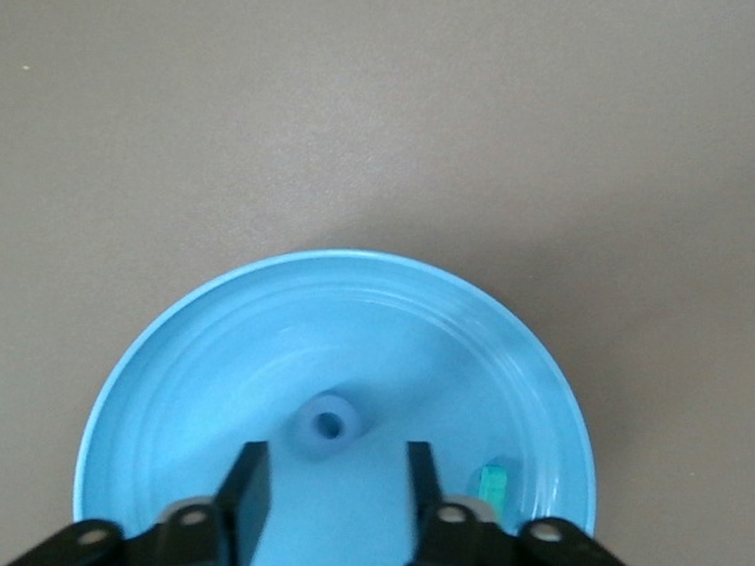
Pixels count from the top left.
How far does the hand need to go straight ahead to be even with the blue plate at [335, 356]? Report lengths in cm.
about 5.5 centimeters

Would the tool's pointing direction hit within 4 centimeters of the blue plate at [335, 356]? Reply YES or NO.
YES

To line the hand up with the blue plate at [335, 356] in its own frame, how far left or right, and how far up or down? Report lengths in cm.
0.4 centimeters left, 2.2 centimeters up

